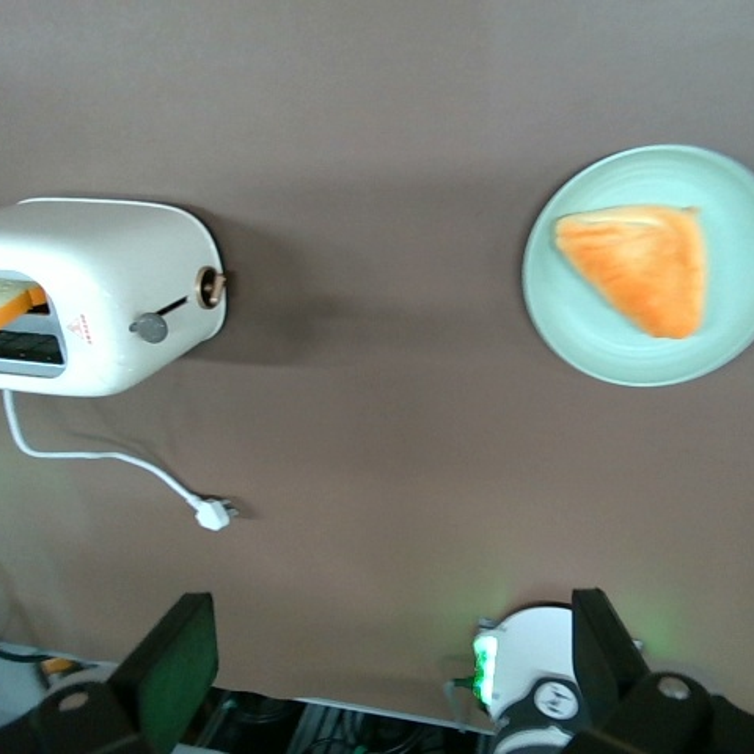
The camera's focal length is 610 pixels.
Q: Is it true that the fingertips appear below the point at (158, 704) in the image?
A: Nope.
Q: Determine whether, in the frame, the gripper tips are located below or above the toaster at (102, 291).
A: The gripper tips appear below the toaster at (102, 291) in the frame.
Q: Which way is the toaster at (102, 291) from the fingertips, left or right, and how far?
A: Approximately 9.3 in to the left.
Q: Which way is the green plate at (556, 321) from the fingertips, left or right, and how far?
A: Approximately 4.4 in to the right.
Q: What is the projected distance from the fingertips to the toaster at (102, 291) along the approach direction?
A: It's 11.6 in.
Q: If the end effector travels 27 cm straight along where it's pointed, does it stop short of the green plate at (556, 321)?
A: yep
